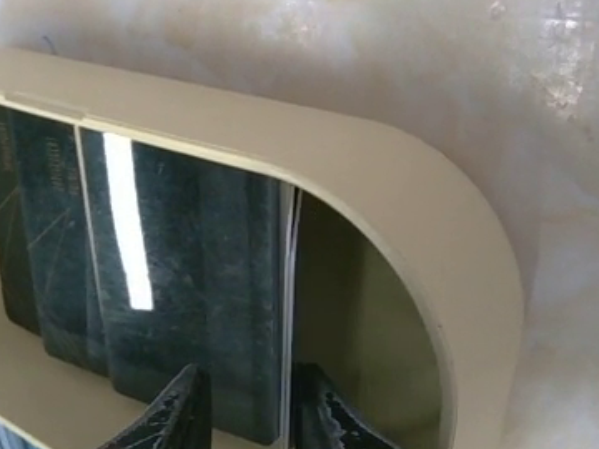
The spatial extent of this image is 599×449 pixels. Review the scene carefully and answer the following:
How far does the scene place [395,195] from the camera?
0.117 metres

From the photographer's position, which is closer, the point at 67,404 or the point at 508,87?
the point at 508,87

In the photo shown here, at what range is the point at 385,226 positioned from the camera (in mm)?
109

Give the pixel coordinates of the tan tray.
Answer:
(465, 258)

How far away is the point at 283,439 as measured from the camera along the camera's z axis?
0.561 feet

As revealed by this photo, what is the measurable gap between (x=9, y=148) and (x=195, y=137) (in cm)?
10.6

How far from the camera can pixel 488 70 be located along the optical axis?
137mm

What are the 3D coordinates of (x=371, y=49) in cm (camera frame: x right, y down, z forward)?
(1.5, -3.5, 15.0)

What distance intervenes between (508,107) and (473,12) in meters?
0.018

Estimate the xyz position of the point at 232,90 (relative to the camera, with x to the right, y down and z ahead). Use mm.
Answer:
(-16, -31, 174)

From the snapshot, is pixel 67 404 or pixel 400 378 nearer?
pixel 400 378

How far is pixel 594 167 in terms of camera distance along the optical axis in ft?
0.432

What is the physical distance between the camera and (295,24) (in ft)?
0.520

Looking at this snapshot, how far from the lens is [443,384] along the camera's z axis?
0.110 metres

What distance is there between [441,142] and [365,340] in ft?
0.161

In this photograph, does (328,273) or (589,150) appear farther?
(328,273)

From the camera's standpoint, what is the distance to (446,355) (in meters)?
0.108

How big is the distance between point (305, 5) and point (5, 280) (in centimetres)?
14.0
